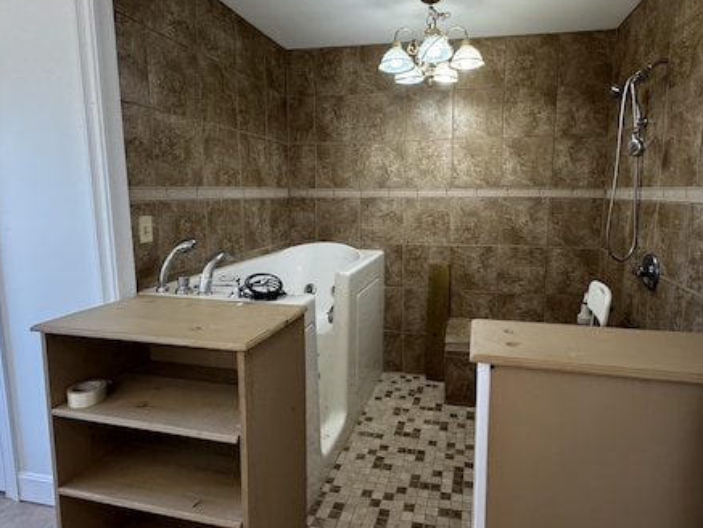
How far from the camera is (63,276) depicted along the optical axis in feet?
5.82

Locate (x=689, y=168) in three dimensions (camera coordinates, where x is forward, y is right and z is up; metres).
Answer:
(1.47, 1.35, 0.38)

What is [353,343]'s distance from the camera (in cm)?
234

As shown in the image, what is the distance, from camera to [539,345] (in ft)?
3.28

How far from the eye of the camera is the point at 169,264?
1892 mm

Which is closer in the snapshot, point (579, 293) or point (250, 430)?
point (250, 430)

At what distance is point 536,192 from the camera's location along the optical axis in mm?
2644

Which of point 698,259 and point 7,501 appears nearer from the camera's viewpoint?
point 698,259

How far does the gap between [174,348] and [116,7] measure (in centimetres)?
134

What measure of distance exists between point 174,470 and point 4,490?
1107 millimetres

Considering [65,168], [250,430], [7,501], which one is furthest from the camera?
[7,501]

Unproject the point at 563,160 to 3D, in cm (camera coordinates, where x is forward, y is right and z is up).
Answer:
(256, 143, 70)

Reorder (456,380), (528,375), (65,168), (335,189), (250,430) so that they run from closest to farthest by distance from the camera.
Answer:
(528,375) → (250,430) → (65,168) → (456,380) → (335,189)

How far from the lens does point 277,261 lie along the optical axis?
2878 millimetres

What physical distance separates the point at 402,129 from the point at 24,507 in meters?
2.78

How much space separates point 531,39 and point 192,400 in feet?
9.12

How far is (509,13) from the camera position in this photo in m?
2.22

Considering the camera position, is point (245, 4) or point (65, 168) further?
point (245, 4)

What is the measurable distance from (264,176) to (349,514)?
2.05 metres

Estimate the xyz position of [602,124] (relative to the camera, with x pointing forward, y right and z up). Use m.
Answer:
(2.46, 1.65, 0.91)

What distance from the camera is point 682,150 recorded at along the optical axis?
4.97ft

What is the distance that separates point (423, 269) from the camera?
2.96 metres

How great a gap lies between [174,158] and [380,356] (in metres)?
1.85
